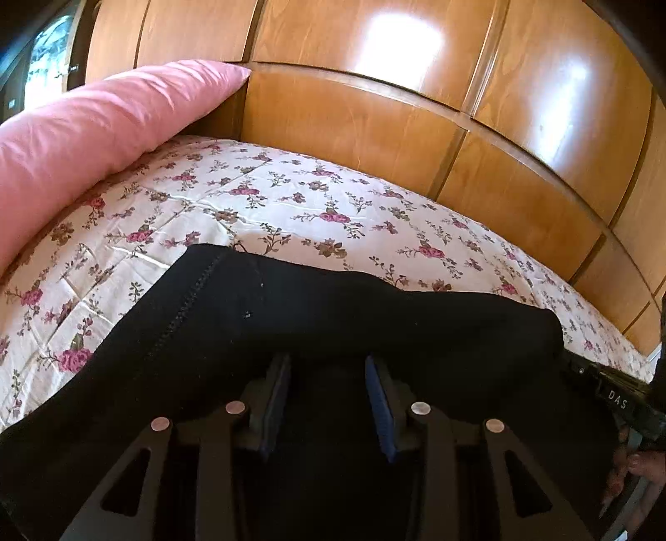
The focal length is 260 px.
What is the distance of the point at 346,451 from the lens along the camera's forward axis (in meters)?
0.090

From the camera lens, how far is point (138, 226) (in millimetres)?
164

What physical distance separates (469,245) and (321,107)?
295 millimetres

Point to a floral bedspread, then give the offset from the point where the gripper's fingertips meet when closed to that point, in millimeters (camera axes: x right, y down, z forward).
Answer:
(258, 199), offset (-65, -117, 95)

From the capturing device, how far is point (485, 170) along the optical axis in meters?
0.308

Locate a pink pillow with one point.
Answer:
(82,138)

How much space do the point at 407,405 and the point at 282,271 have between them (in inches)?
3.70

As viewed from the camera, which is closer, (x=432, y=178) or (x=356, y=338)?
(x=356, y=338)

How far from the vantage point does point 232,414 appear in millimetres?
69

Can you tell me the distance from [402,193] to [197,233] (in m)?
0.259

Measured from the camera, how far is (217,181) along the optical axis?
9.34 inches

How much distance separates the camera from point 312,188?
0.855ft

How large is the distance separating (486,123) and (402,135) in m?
0.140

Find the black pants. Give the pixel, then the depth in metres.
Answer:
(334, 316), 0.125 metres

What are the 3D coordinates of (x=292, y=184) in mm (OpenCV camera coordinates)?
(-38, -110, 260)

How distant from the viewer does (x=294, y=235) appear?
194mm

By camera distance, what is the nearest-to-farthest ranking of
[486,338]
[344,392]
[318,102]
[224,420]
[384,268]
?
[224,420], [344,392], [486,338], [384,268], [318,102]

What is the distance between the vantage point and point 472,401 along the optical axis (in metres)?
0.113

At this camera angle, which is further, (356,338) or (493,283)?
(493,283)

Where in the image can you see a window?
[45, 70]

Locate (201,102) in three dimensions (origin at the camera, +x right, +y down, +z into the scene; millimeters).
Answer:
(-178, -259, 257)
